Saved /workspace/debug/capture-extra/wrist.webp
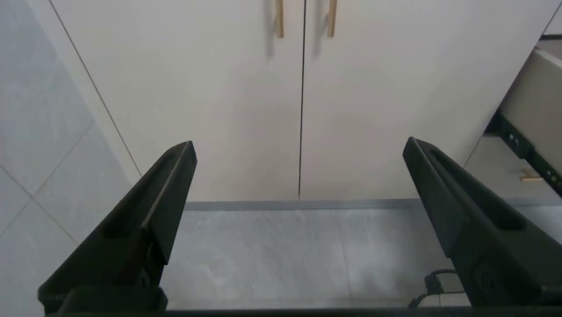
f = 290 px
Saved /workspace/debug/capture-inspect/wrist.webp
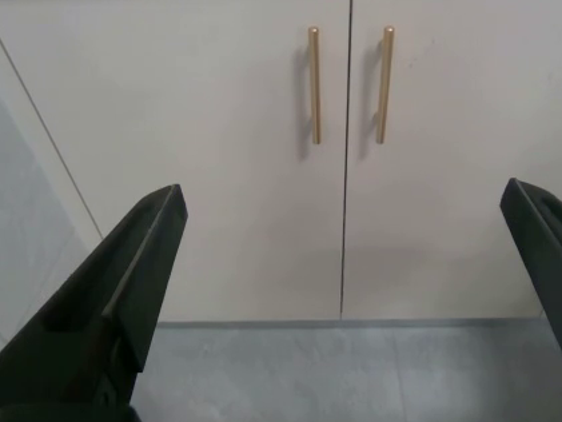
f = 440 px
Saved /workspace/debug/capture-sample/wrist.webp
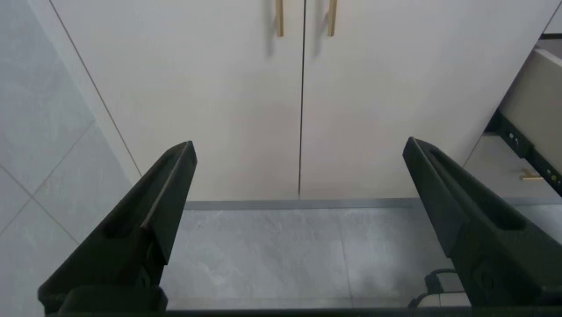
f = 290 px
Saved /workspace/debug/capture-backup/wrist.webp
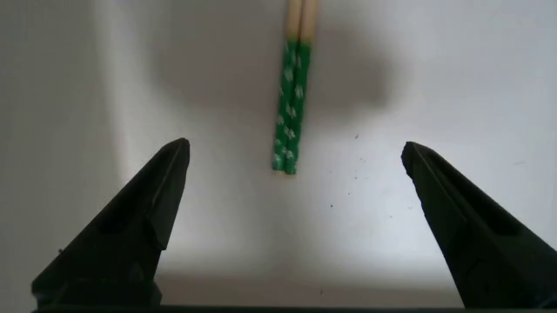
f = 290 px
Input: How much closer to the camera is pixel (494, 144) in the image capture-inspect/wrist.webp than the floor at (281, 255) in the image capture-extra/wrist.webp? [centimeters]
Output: 21.6 centimetres
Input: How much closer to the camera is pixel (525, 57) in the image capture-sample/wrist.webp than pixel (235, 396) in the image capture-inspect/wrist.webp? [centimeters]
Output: 37.4 centimetres
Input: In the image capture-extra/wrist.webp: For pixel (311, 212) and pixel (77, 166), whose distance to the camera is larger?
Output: pixel (311, 212)
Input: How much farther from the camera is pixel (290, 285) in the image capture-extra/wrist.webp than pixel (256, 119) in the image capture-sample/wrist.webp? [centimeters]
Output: 13.1 centimetres
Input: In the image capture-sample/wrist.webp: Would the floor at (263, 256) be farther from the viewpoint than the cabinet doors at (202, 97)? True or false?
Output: true
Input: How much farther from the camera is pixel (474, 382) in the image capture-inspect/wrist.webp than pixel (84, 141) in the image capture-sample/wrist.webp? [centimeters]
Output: 29.6 centimetres
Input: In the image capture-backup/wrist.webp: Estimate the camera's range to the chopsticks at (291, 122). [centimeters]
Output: 17.5 centimetres
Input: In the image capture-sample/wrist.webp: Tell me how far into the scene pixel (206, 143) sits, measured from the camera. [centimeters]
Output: 62.4 centimetres
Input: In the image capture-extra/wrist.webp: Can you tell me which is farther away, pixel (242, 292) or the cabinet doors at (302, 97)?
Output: pixel (242, 292)
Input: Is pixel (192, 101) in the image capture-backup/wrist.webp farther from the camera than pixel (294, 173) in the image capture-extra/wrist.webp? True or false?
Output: false
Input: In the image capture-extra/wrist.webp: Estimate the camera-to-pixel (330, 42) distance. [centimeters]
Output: 47.1 centimetres
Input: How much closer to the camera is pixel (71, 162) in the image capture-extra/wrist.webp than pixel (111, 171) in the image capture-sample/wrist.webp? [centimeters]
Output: 11.3 centimetres
